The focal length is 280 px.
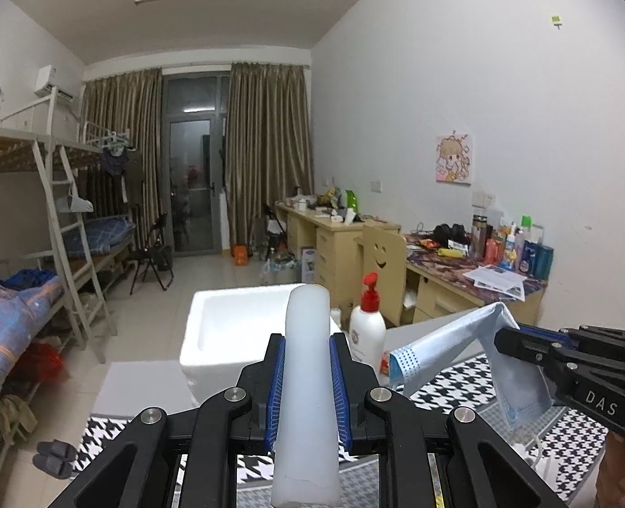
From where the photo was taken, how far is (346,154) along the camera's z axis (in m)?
2.795

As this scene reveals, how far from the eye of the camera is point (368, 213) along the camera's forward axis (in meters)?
2.496

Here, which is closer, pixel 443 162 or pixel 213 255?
pixel 443 162

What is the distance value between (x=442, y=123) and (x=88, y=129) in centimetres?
397.6

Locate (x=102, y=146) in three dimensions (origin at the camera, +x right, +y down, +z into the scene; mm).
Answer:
(-2014, -1084, 1976)

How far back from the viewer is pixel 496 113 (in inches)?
42.90

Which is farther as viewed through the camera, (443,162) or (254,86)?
(254,86)

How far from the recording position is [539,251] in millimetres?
935

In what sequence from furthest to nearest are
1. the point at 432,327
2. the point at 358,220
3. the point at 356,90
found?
1. the point at 356,90
2. the point at 358,220
3. the point at 432,327

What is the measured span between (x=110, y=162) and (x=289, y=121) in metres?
2.372

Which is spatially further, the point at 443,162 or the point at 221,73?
the point at 221,73

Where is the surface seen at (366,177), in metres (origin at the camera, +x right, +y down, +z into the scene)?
(0.501, -0.708, 2.478)

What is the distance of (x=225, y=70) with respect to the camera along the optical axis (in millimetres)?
3099

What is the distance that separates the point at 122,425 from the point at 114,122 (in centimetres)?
392.1

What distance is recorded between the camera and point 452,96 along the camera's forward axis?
4.428 ft

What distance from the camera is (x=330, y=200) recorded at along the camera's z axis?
2908mm

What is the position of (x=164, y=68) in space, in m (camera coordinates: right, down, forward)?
(-1.990, -2.575, 2.781)

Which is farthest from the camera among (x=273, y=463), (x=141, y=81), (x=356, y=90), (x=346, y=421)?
(x=141, y=81)

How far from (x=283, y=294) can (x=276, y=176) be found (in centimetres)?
347.5

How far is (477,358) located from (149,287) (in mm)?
2962

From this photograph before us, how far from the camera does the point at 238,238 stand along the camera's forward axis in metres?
3.640

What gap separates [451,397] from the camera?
37.2 centimetres

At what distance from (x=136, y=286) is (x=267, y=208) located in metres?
1.749
